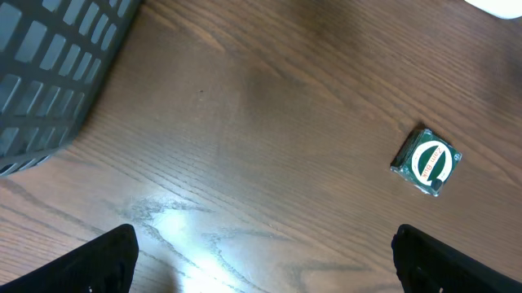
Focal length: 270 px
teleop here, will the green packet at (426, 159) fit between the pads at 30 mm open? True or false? False
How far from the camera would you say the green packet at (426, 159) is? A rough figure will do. About 0.33 m
